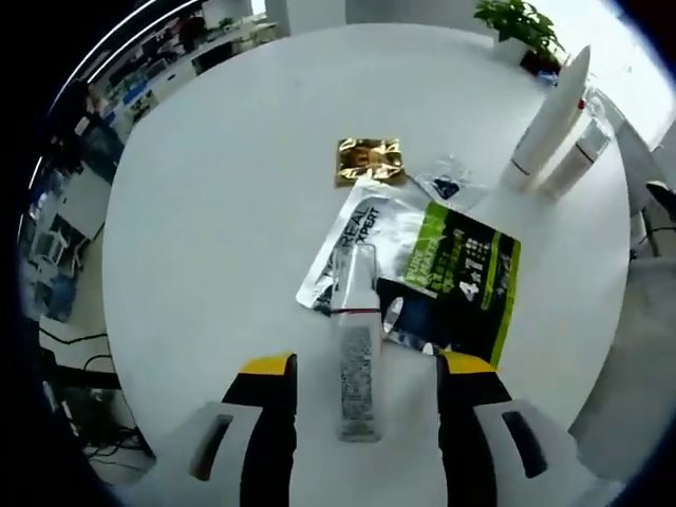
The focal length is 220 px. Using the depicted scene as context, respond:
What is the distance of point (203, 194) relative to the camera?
0.632ft

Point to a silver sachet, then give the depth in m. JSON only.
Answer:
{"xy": [393, 229], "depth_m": 0.172}

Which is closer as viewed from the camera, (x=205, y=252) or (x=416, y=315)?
(x=416, y=315)

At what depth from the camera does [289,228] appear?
17.5 cm

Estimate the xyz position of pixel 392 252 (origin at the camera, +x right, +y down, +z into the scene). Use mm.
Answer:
(24, -5, 164)

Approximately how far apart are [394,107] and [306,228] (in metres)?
0.20

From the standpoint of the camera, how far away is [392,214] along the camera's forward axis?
0.18 metres

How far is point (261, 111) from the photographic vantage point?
0.808 feet

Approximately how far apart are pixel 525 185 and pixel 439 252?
157mm

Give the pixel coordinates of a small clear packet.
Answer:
[448,185]

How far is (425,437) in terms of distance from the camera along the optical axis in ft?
0.38

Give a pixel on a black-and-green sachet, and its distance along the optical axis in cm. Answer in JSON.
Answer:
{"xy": [465, 270], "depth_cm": 15.7}

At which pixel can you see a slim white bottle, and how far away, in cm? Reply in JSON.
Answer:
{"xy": [356, 349], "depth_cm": 11.5}

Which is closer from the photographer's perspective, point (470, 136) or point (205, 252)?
point (205, 252)

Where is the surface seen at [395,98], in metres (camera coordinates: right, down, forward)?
(0.050, -0.224, 0.249)

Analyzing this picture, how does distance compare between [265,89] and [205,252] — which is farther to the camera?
[265,89]

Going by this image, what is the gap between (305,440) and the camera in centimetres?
11.7

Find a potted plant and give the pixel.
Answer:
(518, 23)

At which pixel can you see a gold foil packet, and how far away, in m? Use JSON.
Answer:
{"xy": [370, 161], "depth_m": 0.199}

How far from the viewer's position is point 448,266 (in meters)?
0.16

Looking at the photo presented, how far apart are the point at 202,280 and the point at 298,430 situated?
0.14 m

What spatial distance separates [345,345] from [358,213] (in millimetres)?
104

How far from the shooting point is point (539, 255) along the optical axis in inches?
6.50
